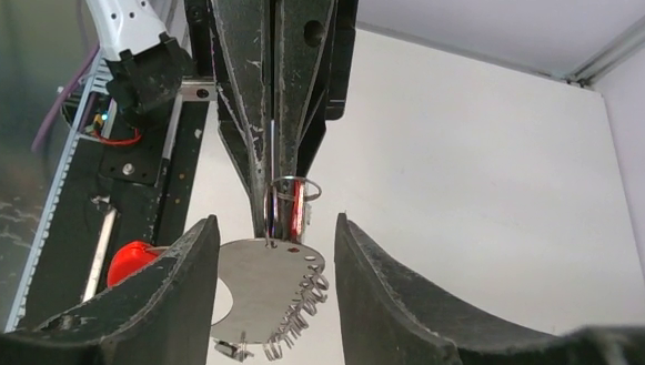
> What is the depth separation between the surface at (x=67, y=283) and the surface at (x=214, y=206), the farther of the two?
Roughly 97mm
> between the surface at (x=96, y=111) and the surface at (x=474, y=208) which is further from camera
The surface at (x=474, y=208)
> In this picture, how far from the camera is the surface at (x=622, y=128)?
Roughly 882mm
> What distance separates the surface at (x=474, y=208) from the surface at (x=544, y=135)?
Roughly 216mm
